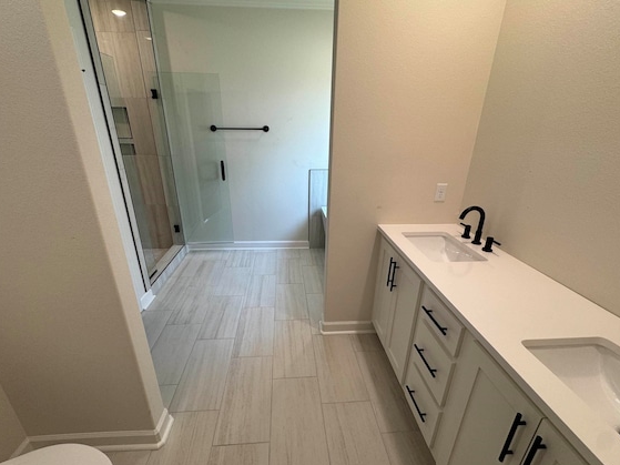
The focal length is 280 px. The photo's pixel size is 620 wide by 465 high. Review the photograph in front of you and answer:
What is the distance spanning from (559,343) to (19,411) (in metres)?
2.20

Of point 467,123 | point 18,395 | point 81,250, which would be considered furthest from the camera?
point 467,123

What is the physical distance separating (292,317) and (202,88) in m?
2.53

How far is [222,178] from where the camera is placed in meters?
3.27

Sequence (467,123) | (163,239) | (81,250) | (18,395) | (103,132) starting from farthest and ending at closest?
(163,239) → (103,132) → (467,123) → (18,395) → (81,250)

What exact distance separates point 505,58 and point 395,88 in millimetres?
570

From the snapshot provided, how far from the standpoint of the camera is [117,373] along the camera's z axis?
119 centimetres

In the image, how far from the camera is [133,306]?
120cm

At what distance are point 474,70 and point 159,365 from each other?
8.72 ft

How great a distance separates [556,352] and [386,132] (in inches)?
51.0

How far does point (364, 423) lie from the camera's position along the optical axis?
1.48 metres

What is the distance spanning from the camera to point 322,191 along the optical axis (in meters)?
3.46

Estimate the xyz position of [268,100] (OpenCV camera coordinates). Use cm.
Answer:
(-45, -142, 303)

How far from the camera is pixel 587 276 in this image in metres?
1.12

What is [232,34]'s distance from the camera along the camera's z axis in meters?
2.80

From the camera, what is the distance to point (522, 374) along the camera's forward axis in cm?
74

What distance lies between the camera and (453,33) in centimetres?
155

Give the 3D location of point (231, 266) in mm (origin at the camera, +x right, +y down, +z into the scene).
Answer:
(-908, 400, 3155)

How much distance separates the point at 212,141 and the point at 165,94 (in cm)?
63

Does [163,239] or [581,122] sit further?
[163,239]

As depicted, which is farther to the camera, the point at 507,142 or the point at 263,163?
the point at 263,163

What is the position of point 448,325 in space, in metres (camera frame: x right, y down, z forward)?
(0.54, 0.37, 1.10)

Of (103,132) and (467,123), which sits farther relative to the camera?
(103,132)
